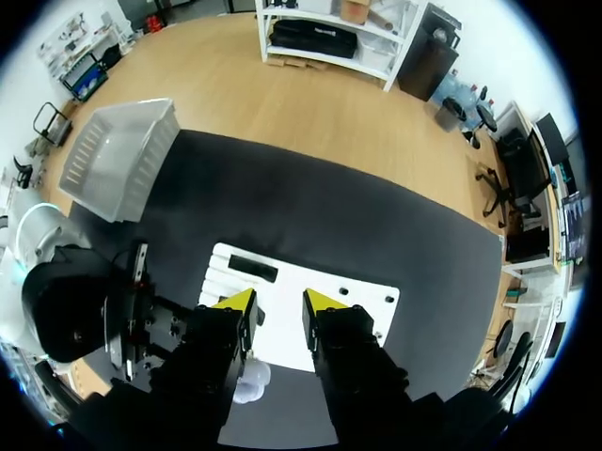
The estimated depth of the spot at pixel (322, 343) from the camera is 0.068 m.
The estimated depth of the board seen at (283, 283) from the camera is 0.271 m.
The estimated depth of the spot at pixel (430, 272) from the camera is 0.280 m.
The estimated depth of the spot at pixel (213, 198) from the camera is 0.306 m.
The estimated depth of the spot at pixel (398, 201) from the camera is 0.309 m.
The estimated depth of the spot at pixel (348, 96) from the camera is 1.297 m.
